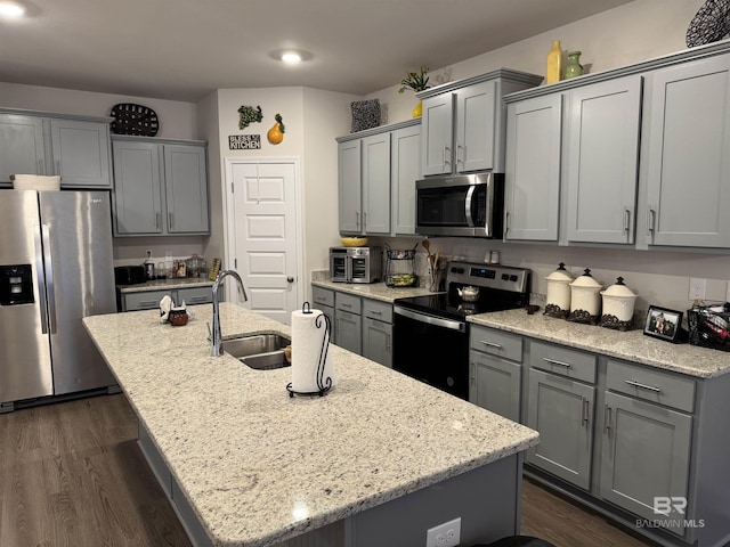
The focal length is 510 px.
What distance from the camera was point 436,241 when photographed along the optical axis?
14.3 ft

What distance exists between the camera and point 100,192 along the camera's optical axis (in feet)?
14.7

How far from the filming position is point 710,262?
2580mm

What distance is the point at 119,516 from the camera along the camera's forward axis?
2652 mm

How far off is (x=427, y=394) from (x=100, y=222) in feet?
11.5

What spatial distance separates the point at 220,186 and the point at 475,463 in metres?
4.20

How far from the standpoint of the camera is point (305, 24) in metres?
3.24

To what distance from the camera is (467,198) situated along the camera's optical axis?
11.2ft

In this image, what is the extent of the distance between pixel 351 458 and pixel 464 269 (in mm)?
2743

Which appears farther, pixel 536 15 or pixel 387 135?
pixel 387 135

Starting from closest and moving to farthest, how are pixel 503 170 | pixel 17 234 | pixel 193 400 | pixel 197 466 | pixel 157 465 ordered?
pixel 197 466
pixel 193 400
pixel 157 465
pixel 503 170
pixel 17 234

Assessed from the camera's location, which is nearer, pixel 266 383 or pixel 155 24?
pixel 266 383

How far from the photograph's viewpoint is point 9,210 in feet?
12.6

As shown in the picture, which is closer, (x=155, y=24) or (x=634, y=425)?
(x=634, y=425)

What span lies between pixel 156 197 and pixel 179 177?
1.00ft

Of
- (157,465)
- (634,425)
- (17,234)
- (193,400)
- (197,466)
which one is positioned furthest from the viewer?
(17,234)

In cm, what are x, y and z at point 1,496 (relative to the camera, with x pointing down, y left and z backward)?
(124, 202, -283)

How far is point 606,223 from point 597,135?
1.57ft

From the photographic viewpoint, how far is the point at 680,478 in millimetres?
2191

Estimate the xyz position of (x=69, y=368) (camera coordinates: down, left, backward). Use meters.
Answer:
(0.79, 2.46, -4.23)

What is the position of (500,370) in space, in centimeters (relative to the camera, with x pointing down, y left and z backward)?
(57, -79, -298)

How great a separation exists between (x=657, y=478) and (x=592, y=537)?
1.44 feet

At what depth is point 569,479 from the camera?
267cm
